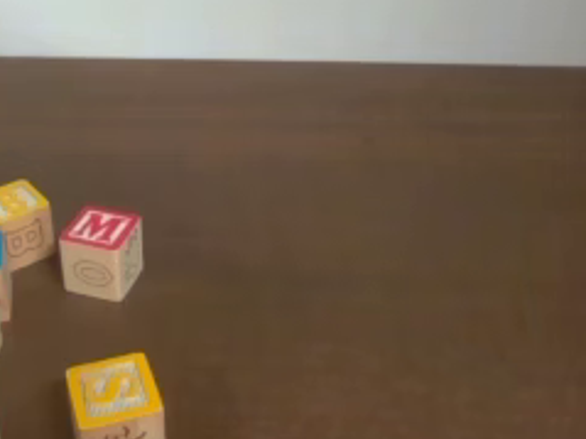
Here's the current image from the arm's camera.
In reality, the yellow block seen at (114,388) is 3.0 cm wide.
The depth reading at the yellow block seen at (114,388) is 28.9 cm.
